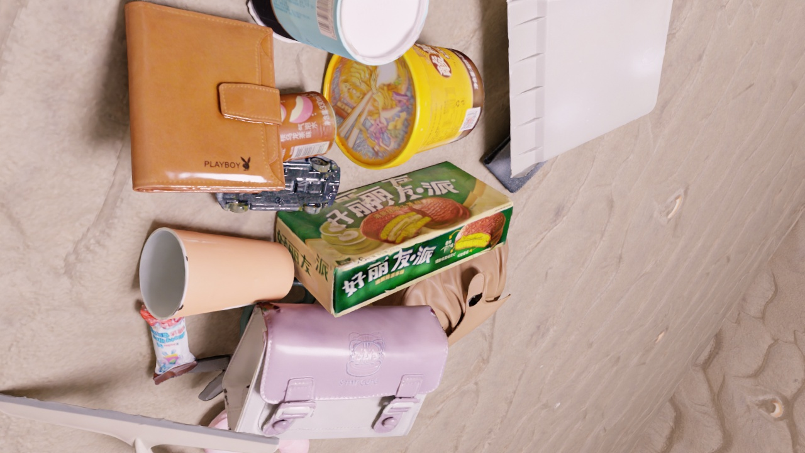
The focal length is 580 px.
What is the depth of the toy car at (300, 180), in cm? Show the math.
Endpoints: (216, 193), (336, 193)
Real size ≈ 11.3 cm
Apparent size = 336 - 216 = 120 px
Distance = focal length * real size / apparent size = 580 * 11.3 / 120 = 54.6 cm
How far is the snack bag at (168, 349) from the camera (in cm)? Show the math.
Endpoints: (143, 304), (159, 383)
Real size ≈ 7.8 cm
Apparent size = sqrt((159 - 143)^2 + (383 - 304)^2) = 81 px
Distance = focal length * real size / apparent size = 580 * 7.8 / 81 = 55.9 cm
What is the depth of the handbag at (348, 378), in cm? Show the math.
Endpoints: (225, 370), (442, 374)
Real size ≈ 22.2 cm
Apparent size = sqrt((442 - 225)^2 + (374 - 370)^2) = 217 px
Distance = focal length * real size / apparent size = 580 * 22.2 / 217 = 59.3 cm
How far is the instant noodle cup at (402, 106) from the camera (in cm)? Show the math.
Endpoints: (322, 92), (484, 92)
Real size ≈ 15.2 cm
Apparent size = 484 - 322 = 162 px
Distance = focal length * real size / apparent size = 580 * 15.2 / 162 = 54.4 cm
